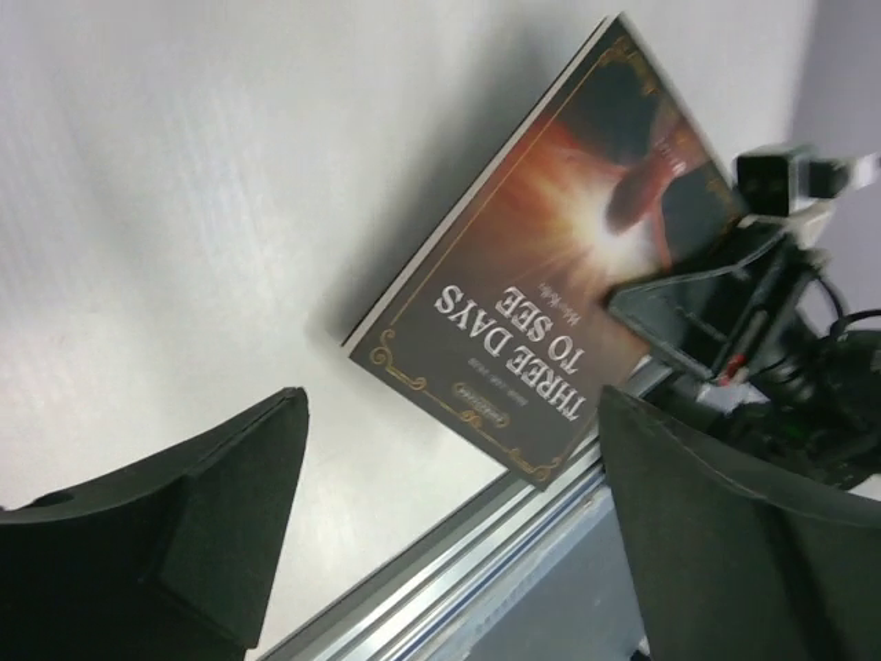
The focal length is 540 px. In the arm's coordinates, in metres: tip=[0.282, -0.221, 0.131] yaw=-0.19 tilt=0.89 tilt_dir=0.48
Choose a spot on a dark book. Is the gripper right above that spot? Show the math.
Dark book: pixel (493, 333)
Going straight down, the gripper lands at: (262, 306)
Error right in the image ≈ 0.093 m
Error up in the image ≈ -0.025 m
Image right, in the arm's axes = (cos(yaw), sin(yaw)) = (cos(-0.19), sin(-0.19)) = (0.982, -0.189)
Image up, in the arm's axes = (-sin(yaw), cos(yaw)) = (0.189, 0.982)
Move = error right * image right + error up * image up = 0.093 * (0.982, -0.189) + (-0.025) * (0.189, 0.982) = (0.087, -0.042) m
Target = tip + move = (0.282, -0.221) + (0.087, -0.042) = (0.369, -0.263) m
Length of the move = sqrt(0.087^2 + (-0.042)^2) = 0.097 m
Lined up (within 0.02 m)? 0.097 >= 0.02, so no
